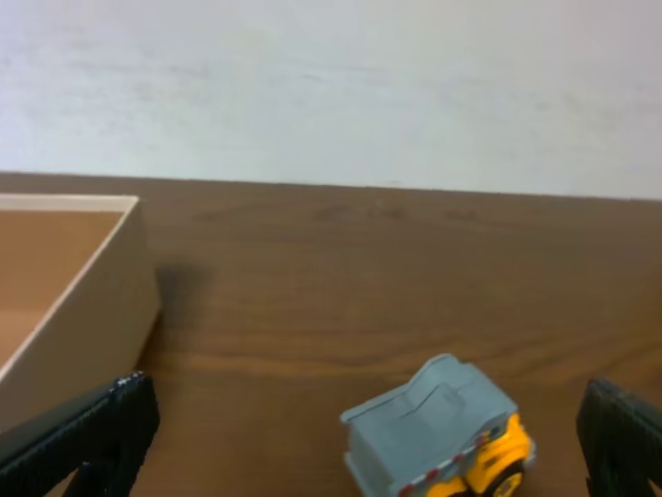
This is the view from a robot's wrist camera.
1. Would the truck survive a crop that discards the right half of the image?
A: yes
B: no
B
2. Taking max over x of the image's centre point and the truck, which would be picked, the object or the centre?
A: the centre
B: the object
B
